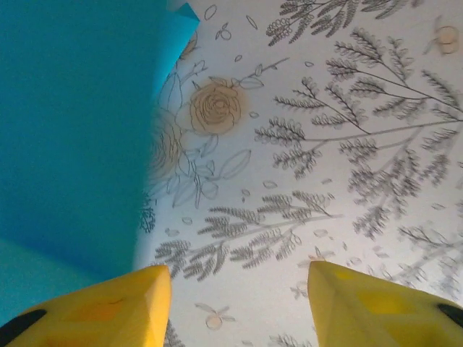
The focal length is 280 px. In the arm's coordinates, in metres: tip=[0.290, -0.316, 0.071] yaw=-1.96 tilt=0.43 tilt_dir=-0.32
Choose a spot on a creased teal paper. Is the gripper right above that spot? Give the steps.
Creased teal paper: pixel (84, 64)
Where the gripper would land: (242, 235)
Offset right in the image ≈ -0.081 m
Offset up in the image ≈ 0.091 m
Image right, in the arm's axes = (cos(yaw), sin(yaw)) = (cos(-1.96), sin(-1.96)) = (-0.379, -0.925)
Image up, in the arm's axes = (-sin(yaw), cos(yaw)) = (0.925, -0.379)
Move = offset right × image right + offset up × image up = -0.081 × (-0.379, -0.925) + 0.091 × (0.925, -0.379) = (0.115, 0.040) m
Target = tip + move = (0.290, -0.316) + (0.115, 0.040) = (0.405, -0.276) m
Distance to move = √(0.115² + 0.040²) = 0.122 m
Lined up (within 0.02 m)? 0.122 ≥ 0.02, so no
